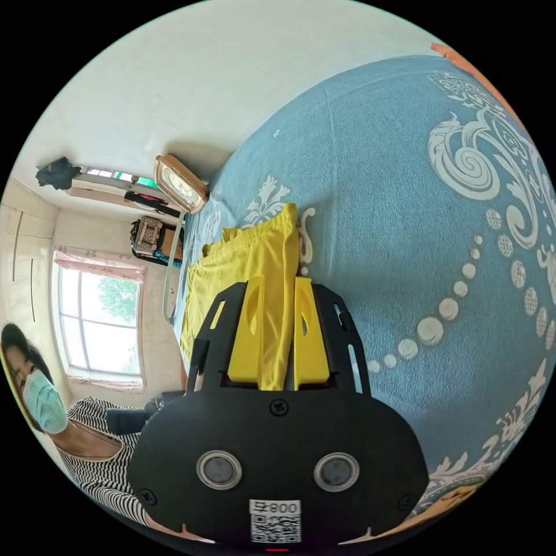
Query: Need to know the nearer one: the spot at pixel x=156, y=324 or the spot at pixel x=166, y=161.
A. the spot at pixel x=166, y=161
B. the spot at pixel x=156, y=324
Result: A
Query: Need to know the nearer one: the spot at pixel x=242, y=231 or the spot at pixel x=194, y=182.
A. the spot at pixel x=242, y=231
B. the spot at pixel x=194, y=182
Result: A
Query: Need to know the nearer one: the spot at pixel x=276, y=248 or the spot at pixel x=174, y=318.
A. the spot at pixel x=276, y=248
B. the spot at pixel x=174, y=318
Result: A
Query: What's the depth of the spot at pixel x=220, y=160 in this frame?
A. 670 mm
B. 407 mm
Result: A
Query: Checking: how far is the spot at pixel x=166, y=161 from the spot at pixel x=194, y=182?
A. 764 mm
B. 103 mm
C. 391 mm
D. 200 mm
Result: D
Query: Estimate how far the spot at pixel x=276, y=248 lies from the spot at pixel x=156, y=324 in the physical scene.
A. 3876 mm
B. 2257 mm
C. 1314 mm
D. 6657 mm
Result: A
